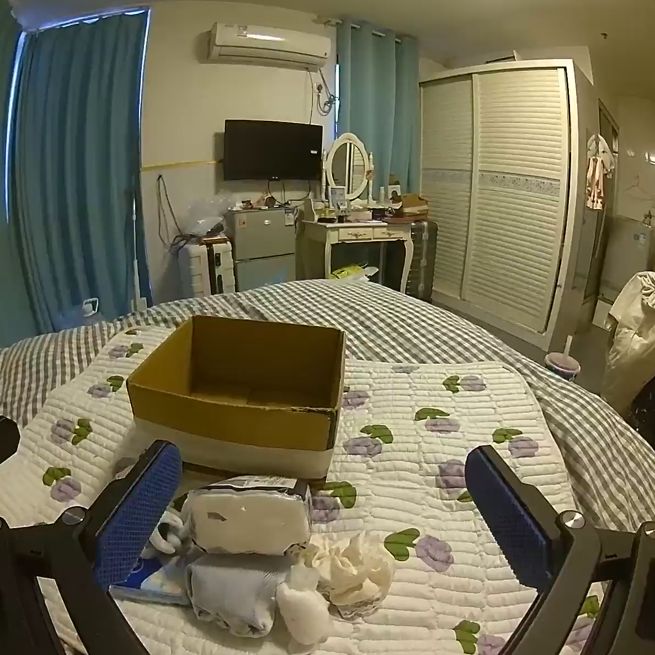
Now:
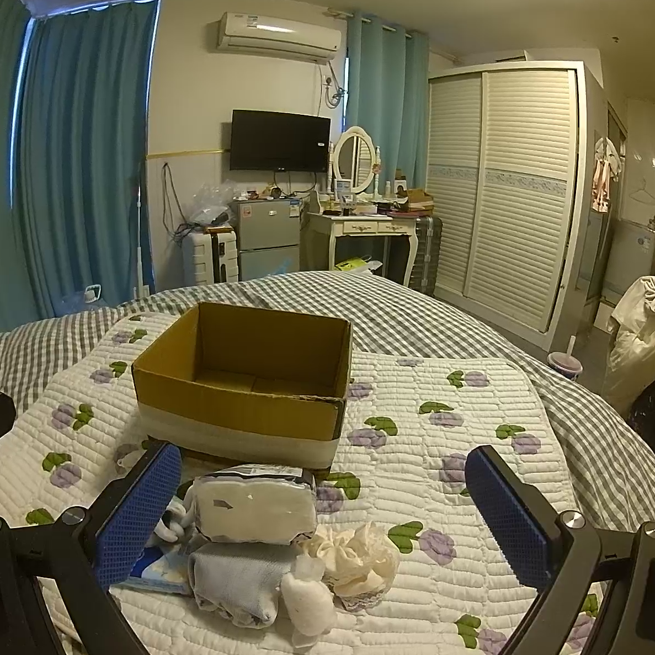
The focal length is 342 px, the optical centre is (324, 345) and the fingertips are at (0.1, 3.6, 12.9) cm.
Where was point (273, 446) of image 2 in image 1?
[269, 457]
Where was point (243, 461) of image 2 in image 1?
[239, 473]
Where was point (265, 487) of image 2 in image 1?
[258, 500]
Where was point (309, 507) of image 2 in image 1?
[302, 518]
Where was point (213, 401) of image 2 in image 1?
[208, 415]
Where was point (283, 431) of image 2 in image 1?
[277, 442]
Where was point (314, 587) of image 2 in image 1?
[309, 596]
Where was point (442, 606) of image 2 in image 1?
[440, 612]
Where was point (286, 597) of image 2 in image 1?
[281, 607]
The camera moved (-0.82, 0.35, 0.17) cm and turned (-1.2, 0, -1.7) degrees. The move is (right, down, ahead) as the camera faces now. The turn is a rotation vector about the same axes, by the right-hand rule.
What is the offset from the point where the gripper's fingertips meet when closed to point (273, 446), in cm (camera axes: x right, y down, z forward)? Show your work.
In image 1: (269, 457)
Lens distortion: small
Corrected for the turn = (269, 457) rotated by (1.2, 0, 1.7) degrees = (266, 447)
Disparity in x = 266 - 273 = -7 px, too small to triangulate
Depth ≈ 32.4 cm
Right of the camera ≈ -5.0 cm
Down from the camera ≈ 10.0 cm
From the fingertips = (right, down, depth) - fingertips = (-5.0, 10.0, 32.4) - (0.1, 3.6, 12.9) = (-5.1, 6.4, 19.5) cm
Between the fingers? no
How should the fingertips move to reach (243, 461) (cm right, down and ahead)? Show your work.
In image 1: (239, 473)
Lens distortion: small
Corrected for the turn = (239, 473) rotated by (1.2, 0, 1.7) degrees = (236, 462)
Disparity in x = 236 - 243 = -7 px, too small to triangulate
Depth ≈ 34.0 cm
Right of the camera ≈ -8.6 cm
Down from the camera ≈ 12.3 cm
From the fingertips = (right, down, depth) - fingertips = (-8.6, 12.3, 34.0) - (0.1, 3.6, 12.9) = (-8.7, 8.7, 21.1) cm
Between the fingers? no
